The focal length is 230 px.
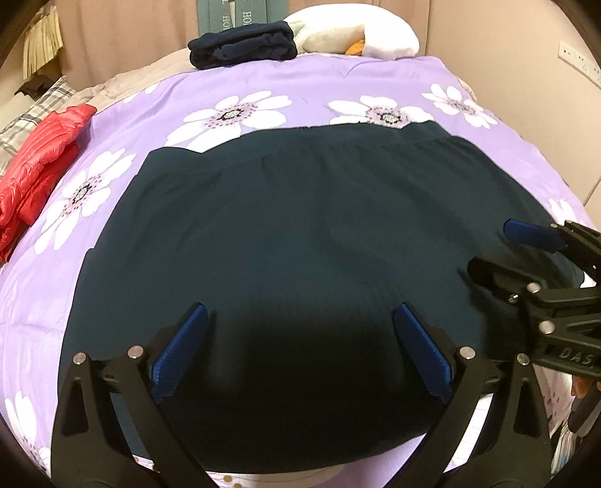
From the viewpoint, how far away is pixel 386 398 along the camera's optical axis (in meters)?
0.089

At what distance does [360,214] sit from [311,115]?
0.271 meters

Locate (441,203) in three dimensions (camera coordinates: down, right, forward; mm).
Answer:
(-31, 127, 178)

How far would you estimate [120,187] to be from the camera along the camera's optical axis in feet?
0.893

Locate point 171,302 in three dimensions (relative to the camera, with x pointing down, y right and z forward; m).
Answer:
(0.043, -0.088, 0.135)

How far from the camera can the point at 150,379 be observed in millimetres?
54

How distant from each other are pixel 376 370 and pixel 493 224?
176 millimetres

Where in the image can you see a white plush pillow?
(360,33)

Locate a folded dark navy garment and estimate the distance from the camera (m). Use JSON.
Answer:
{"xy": [244, 45], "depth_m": 0.425}

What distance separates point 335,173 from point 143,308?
0.193m

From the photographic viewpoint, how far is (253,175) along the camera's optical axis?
0.214m

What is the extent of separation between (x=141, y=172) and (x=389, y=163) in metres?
0.288

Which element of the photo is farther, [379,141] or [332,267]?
[379,141]

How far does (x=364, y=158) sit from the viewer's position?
0.724 ft

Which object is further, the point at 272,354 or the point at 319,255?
the point at 319,255

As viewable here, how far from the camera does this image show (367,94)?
1.434ft

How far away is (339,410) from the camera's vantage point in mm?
88

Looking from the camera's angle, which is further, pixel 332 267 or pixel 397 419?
pixel 332 267

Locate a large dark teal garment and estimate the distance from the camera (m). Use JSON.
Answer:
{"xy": [300, 240], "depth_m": 0.162}

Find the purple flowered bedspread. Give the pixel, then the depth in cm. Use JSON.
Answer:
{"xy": [300, 86], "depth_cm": 46.8}

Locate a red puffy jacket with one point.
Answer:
(41, 161)

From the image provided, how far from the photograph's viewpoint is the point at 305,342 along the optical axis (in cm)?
11.6
